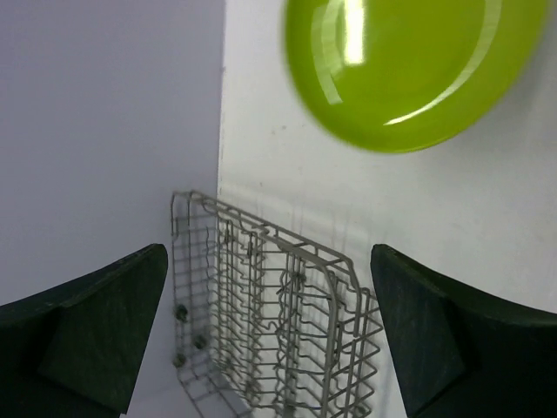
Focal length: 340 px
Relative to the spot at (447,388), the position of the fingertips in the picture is higher.
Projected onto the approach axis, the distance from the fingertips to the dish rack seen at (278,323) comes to 0.126 meters.
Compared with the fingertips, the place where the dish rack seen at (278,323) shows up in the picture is lower.
